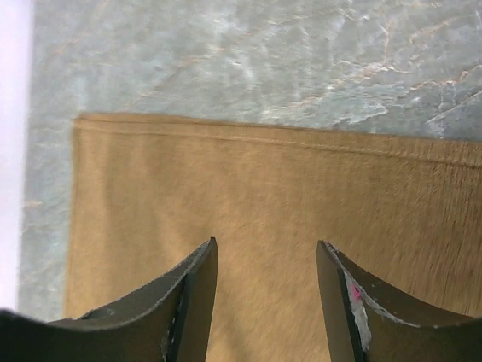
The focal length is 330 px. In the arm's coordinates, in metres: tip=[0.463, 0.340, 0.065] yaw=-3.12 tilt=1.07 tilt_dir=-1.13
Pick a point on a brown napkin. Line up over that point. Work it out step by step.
Brown napkin: at (442, 218)
Spot straight below the gripper: (319, 244)
Gap right in the image ~ 0.063 m
Gap up in the image ~ 0.013 m
Image right, in the arm's axes = (cos(yaw), sin(yaw)) = (cos(-3.12), sin(-3.12)) = (-1.000, -0.022)
Image up, in the arm's axes = (-sin(yaw), cos(yaw)) = (0.022, -1.000)
Move = gap right * image right + gap up * image up = 0.063 * (-1.000, -0.022) + 0.013 * (0.022, -1.000) = (-0.063, -0.014) m
Goal = tip + move = (0.463, 0.340) + (-0.063, -0.014) = (0.400, 0.326) m
Distance to move = sqrt((-0.063)**2 + (-0.014)**2) = 0.065 m
Already lined up (within 0.02 m)? 0.065 >= 0.02, so no
